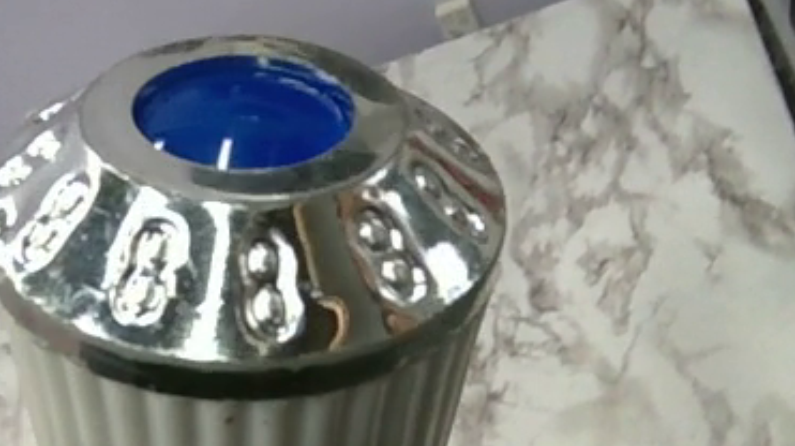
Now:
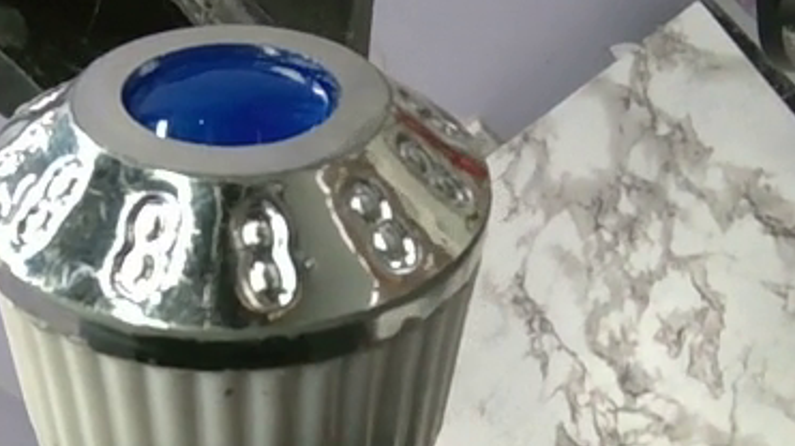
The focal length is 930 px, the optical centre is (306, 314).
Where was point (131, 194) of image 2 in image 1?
moved
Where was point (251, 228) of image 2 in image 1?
moved
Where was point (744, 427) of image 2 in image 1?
[634, 369]
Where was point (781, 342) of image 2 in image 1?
[694, 299]
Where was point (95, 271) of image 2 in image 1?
moved
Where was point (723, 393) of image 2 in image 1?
[625, 332]
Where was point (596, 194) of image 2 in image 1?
[563, 105]
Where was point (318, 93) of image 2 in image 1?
moved
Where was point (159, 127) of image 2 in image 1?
moved
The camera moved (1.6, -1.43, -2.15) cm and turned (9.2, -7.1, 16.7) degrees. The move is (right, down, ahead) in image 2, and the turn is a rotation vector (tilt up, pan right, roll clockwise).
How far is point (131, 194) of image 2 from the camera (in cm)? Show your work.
Match in image 1: it moved, so can't triangulate
Estimated depth: about 5.7 cm
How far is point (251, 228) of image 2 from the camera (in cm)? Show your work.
Match in image 1: it moved, so can't triangulate
Estimated depth: about 5.7 cm
